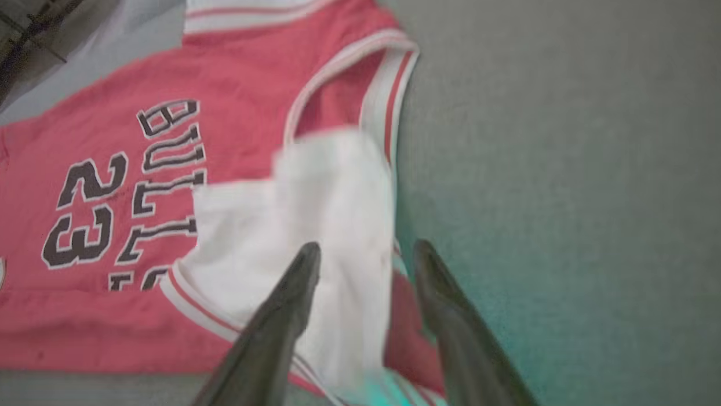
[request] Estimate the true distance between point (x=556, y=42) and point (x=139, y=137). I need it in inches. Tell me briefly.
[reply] The vector from point (x=556, y=42) to point (x=139, y=137) has a length of 11.7 in.
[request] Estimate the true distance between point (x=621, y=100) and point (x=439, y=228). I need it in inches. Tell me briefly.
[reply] The vector from point (x=621, y=100) to point (x=439, y=228) has a length of 4.3 in.
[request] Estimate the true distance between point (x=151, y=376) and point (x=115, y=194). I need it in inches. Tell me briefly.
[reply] The vector from point (x=151, y=376) to point (x=115, y=194) has a length of 5.4 in.
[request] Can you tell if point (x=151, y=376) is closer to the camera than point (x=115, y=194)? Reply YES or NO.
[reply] YES
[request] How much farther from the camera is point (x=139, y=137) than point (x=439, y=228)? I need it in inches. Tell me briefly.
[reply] In this image, point (x=139, y=137) is behind point (x=439, y=228) by roughly 3.6 in.
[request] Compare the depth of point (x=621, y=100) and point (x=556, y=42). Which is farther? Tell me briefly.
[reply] Checking point (x=621, y=100) against point (x=556, y=42), the farther from the camera turns out to be point (x=556, y=42).
